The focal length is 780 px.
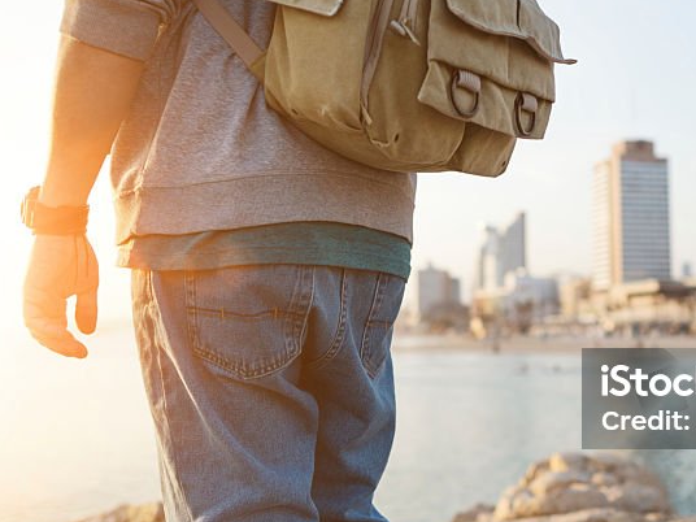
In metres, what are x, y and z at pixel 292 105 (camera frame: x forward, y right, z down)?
(0.99, -0.07, -0.19)

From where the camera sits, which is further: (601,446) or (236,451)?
(601,446)

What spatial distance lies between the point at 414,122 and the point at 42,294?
0.55 metres

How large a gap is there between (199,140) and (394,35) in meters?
0.29

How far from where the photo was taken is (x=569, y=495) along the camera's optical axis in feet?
17.7

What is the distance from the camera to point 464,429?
806 inches

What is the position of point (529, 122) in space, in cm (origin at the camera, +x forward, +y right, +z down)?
(118, 28, -21)

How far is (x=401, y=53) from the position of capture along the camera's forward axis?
1.00 meters

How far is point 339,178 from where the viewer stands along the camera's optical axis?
107cm

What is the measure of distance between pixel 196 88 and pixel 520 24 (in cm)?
47

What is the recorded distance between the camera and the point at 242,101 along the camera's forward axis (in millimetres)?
1042

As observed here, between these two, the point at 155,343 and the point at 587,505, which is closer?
the point at 155,343

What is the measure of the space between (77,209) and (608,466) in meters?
6.81

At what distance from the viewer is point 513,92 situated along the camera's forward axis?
1136 mm

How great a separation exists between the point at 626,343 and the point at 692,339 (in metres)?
7.70

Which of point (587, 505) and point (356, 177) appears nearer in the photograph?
point (356, 177)

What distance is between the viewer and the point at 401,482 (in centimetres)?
1314

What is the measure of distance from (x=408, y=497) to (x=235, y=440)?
1144 cm

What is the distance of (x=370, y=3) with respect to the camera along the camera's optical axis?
974mm

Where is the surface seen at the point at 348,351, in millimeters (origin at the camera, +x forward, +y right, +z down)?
(1094, 3, 125)

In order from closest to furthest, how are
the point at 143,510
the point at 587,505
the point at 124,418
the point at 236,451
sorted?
1. the point at 236,451
2. the point at 143,510
3. the point at 587,505
4. the point at 124,418

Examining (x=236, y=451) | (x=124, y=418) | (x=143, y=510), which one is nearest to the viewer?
(x=236, y=451)

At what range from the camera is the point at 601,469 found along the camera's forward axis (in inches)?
275
